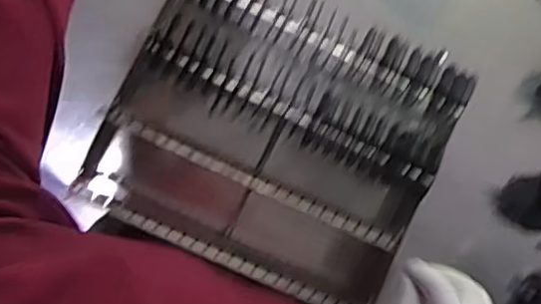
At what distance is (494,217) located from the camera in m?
0.734

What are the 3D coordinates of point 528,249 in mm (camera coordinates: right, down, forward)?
(286, 109, 732)

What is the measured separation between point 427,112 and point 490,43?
170 millimetres

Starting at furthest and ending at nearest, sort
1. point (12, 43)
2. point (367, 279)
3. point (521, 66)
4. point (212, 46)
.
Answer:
1. point (521, 66)
2. point (367, 279)
3. point (212, 46)
4. point (12, 43)

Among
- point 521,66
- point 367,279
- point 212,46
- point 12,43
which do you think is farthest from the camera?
point 521,66

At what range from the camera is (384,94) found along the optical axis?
0.638 metres

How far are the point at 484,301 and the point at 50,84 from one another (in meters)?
0.402

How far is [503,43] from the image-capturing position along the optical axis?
75.3cm

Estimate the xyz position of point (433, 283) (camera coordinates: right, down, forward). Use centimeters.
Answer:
(13.4, 10.8, 55.0)

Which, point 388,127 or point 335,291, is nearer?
point 388,127

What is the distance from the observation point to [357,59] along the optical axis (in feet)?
2.072

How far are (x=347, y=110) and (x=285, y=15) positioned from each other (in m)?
0.106

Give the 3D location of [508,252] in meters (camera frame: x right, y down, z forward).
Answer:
(0.263, 0.112, 0.733)

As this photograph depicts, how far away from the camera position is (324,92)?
24.83 inches

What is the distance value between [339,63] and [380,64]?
1.58 inches

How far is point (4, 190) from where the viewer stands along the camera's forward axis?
257mm

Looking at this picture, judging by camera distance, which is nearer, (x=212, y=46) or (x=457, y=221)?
(x=212, y=46)

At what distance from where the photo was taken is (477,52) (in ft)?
2.463

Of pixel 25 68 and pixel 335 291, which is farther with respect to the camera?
pixel 335 291

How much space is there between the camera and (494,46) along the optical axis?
2.468ft

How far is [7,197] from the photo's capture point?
0.844 ft

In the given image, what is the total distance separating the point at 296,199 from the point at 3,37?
43.0cm
